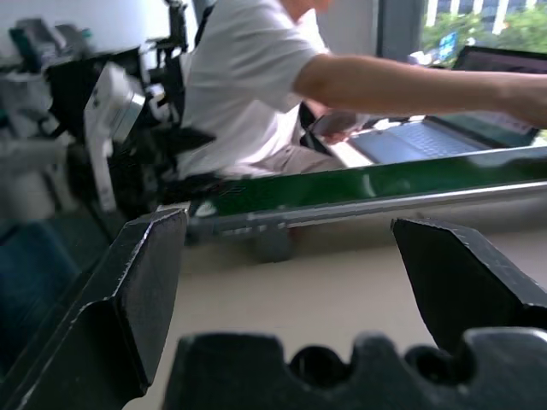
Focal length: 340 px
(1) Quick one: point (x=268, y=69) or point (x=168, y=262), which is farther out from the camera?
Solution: point (x=268, y=69)
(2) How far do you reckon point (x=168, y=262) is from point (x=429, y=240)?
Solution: 6.6cm
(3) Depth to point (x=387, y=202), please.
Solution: 39.4cm
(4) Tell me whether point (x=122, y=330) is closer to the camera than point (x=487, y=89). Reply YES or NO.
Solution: YES
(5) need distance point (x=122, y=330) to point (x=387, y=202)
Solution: 37.3cm
